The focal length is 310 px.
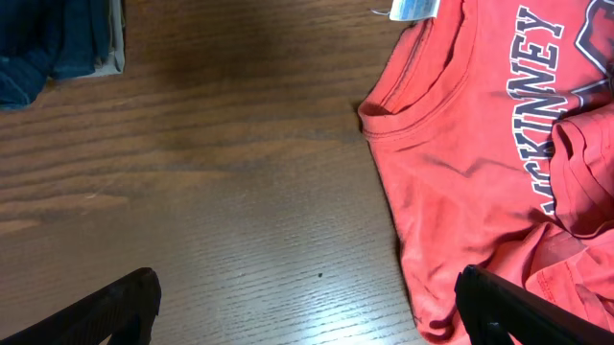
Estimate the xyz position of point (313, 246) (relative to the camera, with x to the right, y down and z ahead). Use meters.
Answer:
(0.003, 0.057, 0.242)

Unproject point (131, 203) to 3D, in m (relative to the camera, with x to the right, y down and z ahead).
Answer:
(-0.128, 0.022, 0.224)

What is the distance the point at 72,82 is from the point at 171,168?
9.0 centimetres

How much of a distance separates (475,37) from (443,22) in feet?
0.097

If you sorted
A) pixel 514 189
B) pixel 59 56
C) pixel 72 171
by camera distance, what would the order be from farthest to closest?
pixel 514 189 → pixel 72 171 → pixel 59 56

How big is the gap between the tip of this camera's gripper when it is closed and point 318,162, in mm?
153

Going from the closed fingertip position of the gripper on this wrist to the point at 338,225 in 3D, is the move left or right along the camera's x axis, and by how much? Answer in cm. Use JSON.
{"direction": "right", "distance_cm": 2.4}

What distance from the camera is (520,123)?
259 mm

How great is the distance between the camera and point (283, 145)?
0.781ft

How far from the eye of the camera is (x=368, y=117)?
233 millimetres

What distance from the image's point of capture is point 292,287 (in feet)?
0.788

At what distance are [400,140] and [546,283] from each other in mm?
169

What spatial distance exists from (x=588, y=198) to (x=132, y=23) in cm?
39.5

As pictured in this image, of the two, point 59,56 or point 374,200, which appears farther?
point 374,200

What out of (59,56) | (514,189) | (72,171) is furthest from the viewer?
(514,189)

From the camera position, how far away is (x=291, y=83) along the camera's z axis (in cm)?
23.8

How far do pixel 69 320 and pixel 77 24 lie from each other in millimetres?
198

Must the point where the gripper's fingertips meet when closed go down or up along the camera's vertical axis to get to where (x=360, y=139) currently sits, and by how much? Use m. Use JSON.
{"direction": "up", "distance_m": 0.060}

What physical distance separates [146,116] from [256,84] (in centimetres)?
8.3

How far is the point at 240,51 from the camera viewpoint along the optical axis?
0.233 m

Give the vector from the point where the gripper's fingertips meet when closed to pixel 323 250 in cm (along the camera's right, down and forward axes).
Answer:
(1.2, 2.7, 14.8)

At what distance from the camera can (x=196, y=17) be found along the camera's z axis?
229 mm

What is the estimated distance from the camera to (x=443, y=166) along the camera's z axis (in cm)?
25.0

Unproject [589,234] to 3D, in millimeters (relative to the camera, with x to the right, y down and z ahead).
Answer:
(238, 52, 262)

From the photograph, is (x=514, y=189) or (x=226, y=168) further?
(x=514, y=189)

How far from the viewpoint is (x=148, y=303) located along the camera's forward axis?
0.089 meters

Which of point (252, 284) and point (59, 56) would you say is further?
point (252, 284)
